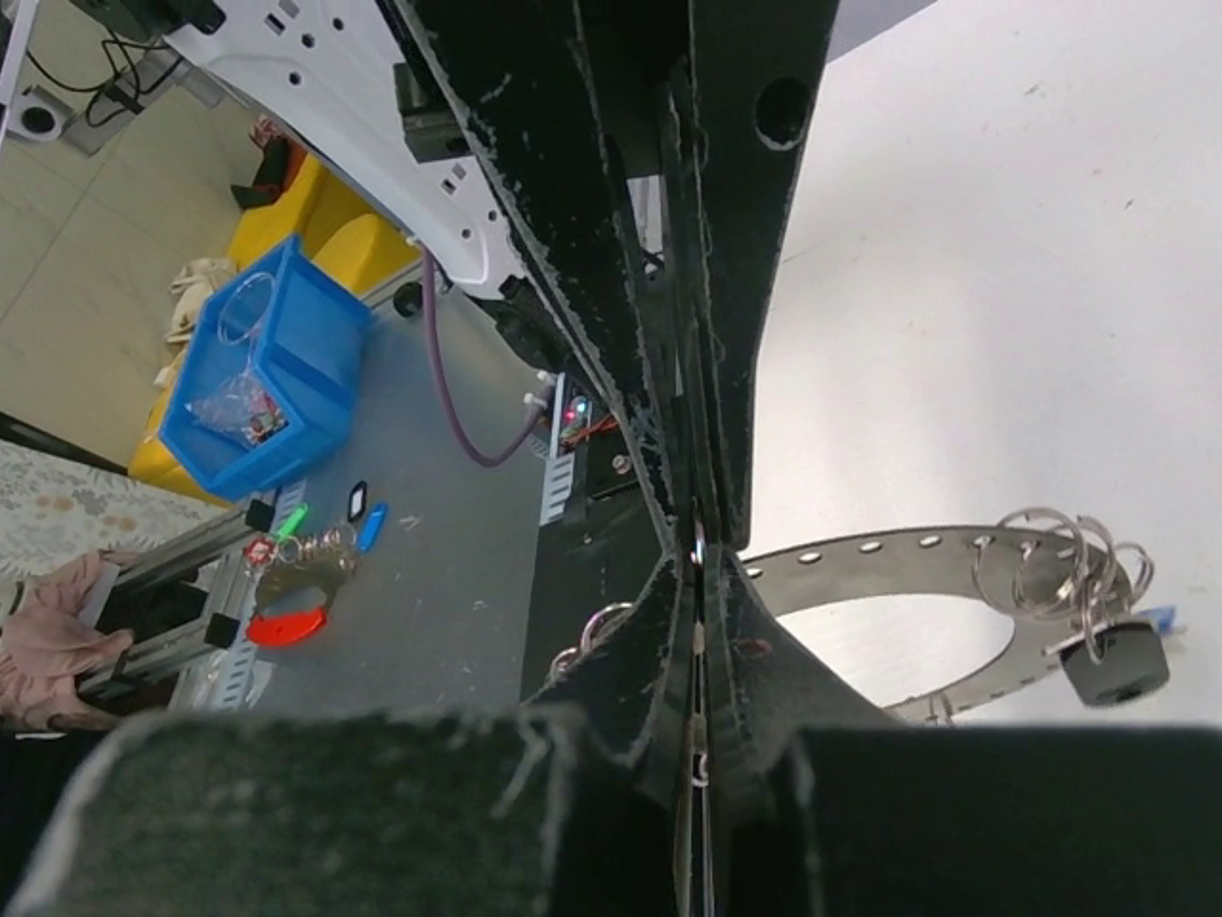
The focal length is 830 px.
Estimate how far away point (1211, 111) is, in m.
0.456
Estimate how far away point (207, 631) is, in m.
0.761
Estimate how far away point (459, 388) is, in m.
0.755
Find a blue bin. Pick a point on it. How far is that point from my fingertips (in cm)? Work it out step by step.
Where the fingertips would meet: pixel (702, 564), depth ≈ 14.9 cm
Blue bin: pixel (306, 344), depth ≈ 82.3 cm
Ahead = object depth − fingertip depth = 82.3 − 14.9 = 67.4 cm
Right of the fingertips ≈ -40.3 cm
Down from the fingertips ≈ -13.9 cm
Distance = √(ahead² + right² + down²) = √(67.4² + (-40.3)² + (-13.9)²) = 79.7 cm
